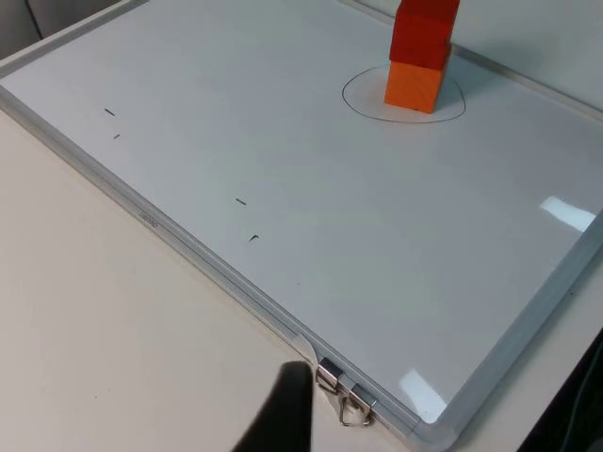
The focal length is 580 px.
Quick one: point x=331, y=221 or point x=413, y=372, which is farther out from the camera? Answer in JSON.
=> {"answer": "point x=331, y=221"}
Quick one: point x=143, y=332 or point x=96, y=183, which is farther out from the camera? Answer in JSON.
=> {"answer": "point x=96, y=183"}
Quick one: point x=35, y=341 or point x=220, y=97, which is farther out from the camera? Answer in JSON.
=> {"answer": "point x=220, y=97"}
How far is point x=72, y=169 from me, looking through this camera in cm? Answer in JSON.
=> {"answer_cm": 54}
Calculate the distance from point x=143, y=332 to point x=331, y=221. Use cm. Answer in JSON.
=> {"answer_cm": 18}
